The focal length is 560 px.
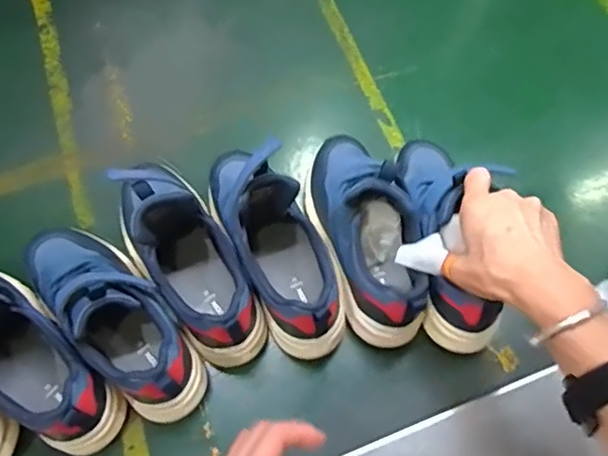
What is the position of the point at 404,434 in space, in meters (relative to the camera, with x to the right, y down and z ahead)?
(0.086, 0.178, 0.482)

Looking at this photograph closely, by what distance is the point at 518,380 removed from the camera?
1.651 ft

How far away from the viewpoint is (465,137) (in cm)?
69.4

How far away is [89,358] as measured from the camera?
449 mm

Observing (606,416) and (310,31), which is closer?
(606,416)

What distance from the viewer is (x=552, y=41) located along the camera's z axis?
72.5 centimetres

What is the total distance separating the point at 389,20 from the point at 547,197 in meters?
0.310

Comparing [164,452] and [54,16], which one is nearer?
[164,452]

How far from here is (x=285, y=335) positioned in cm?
50.1

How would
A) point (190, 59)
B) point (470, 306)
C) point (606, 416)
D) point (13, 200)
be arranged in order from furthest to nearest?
1. point (190, 59)
2. point (13, 200)
3. point (470, 306)
4. point (606, 416)

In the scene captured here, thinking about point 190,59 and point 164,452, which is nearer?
point 164,452

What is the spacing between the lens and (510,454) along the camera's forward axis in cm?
47.9

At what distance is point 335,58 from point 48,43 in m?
0.356

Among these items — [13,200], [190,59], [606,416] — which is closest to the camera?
[606,416]

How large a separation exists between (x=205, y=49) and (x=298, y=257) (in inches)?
12.08

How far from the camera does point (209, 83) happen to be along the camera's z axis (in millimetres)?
666

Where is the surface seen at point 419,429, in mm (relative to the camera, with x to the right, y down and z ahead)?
(100, 174, 483)

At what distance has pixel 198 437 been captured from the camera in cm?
50.2

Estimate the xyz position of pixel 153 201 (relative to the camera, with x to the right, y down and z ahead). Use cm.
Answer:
(-12.6, -2.2, 46.6)

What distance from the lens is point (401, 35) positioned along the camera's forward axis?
0.737 metres

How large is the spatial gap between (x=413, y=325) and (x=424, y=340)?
3.0 centimetres

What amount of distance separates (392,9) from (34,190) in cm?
50.7

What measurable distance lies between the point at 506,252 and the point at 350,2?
0.477 m
